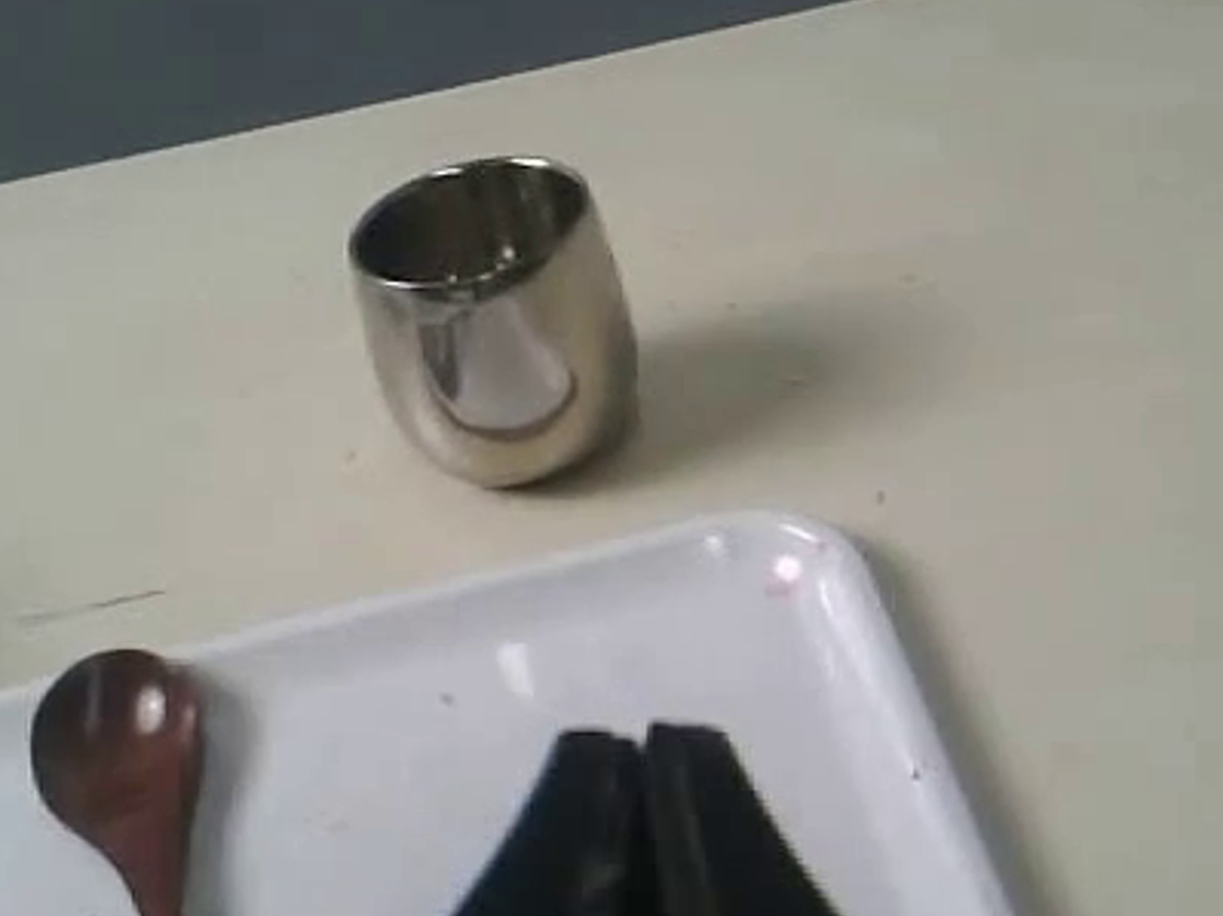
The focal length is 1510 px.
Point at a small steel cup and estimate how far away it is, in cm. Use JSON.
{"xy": [491, 320], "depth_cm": 38.1}
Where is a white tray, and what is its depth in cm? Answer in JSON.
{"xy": [688, 620], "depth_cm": 37.0}
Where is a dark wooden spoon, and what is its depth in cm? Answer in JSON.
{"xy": [136, 834], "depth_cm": 34.0}
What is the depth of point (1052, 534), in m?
0.37
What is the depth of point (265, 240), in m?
0.57
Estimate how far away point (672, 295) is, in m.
0.49
